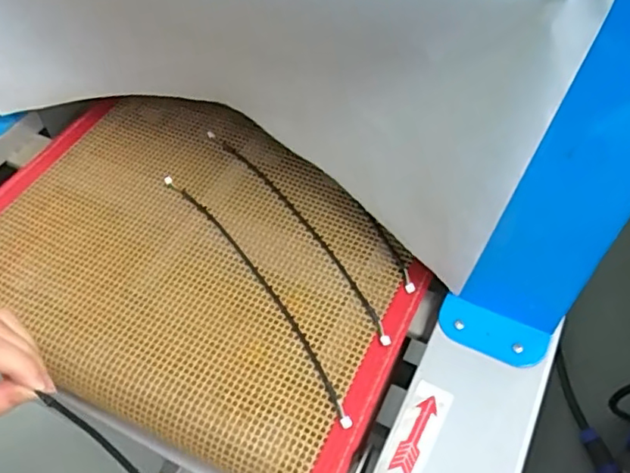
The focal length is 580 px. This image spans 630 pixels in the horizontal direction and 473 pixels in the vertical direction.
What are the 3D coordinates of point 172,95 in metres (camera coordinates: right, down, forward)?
(-0.132, -0.130, 0.534)

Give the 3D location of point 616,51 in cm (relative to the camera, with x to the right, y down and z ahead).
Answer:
(12.9, -7.9, 24.8)

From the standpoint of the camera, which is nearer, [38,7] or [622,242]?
[38,7]

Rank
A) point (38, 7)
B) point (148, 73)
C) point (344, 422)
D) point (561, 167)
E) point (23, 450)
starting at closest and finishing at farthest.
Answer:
point (561, 167) < point (344, 422) < point (38, 7) < point (148, 73) < point (23, 450)

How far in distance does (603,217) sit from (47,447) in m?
1.03

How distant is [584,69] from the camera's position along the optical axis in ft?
0.84

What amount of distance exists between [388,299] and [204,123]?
0.25 m

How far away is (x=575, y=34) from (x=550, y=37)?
11mm

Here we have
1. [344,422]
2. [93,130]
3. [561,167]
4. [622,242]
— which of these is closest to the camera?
[561,167]

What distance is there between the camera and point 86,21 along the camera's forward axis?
0.45 meters

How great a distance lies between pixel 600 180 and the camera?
0.981 ft

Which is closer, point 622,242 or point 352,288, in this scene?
point 352,288

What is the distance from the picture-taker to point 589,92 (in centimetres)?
26.4

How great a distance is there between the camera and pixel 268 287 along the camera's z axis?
466 millimetres

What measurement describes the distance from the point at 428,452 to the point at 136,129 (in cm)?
40.1

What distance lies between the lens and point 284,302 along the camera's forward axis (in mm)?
458

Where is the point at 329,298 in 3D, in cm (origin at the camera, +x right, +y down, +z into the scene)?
(1.2, 4.9, 46.0)

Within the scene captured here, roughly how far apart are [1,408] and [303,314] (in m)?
0.22

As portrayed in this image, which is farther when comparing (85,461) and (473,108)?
(85,461)

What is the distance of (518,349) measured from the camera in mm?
410

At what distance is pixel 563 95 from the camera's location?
272 millimetres

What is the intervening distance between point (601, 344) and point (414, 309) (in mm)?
949

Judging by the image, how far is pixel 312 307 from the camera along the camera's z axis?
456 mm
